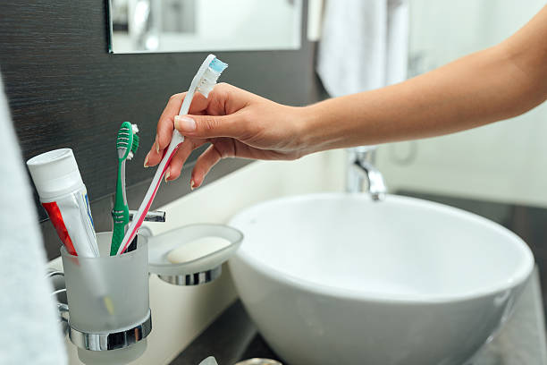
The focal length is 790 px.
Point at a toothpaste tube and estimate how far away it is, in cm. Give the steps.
Location: (65, 199)
Endpoints: (46, 152), (88, 256)
Size in the image = √((88 - 46)² + (256 - 152)²) = 112 px
Real size ≈ 8.5 cm
Distance from the camera = focal length × real size / size in the image = 790 × 8.5 / 112 = 60.0 cm
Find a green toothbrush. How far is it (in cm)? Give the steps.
Location: (121, 199)
Endpoints: (115, 254), (128, 122)
Size in the image = √((128 - 115)² + (254 - 122)²) = 133 px
Real size ≈ 11.1 cm
Distance from the camera = focal length × real size / size in the image = 790 × 11.1 / 133 = 65.9 cm
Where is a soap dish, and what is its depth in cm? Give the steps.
Location: (191, 252)
Endpoints: (148, 260), (240, 243)
Size in the image = √((240 - 148)² + (260 - 243)²) = 94 px
Real size ≈ 9.2 cm
Distance from the camera = focal length × real size / size in the image = 790 × 9.2 / 94 = 77.3 cm
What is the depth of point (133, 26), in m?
0.79
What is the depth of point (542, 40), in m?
0.74
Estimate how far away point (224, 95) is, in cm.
75.4
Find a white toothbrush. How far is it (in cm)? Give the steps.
Location: (176, 140)
Endpoints: (121, 253), (215, 56)
Size in the image = √((215 - 121)² + (253 - 56)²) = 218 px
Real size ≈ 18.0 cm
Distance from the camera = focal length × real size / size in the image = 790 × 18.0 / 218 = 65.2 cm
